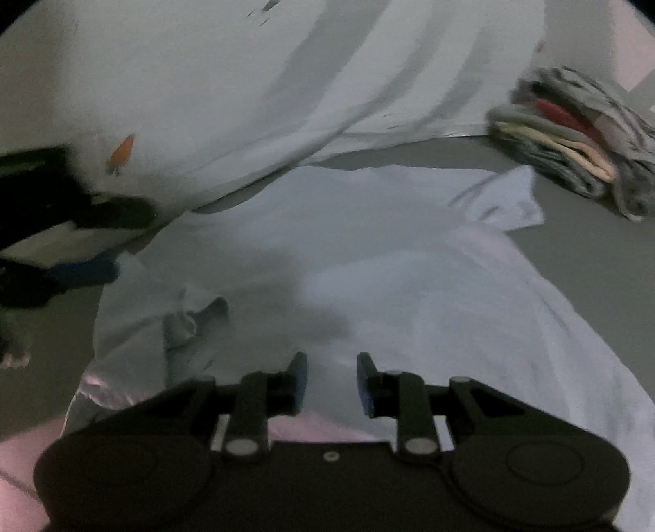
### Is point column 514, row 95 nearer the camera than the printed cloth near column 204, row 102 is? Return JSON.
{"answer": false}

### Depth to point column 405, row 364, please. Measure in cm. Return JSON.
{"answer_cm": 25.8}

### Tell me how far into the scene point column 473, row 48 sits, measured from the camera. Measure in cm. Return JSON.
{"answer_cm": 37.7}

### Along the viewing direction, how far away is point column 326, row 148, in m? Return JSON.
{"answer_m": 0.464}

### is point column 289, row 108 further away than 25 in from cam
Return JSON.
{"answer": false}

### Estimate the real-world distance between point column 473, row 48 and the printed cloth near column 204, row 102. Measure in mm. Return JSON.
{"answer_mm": 460}

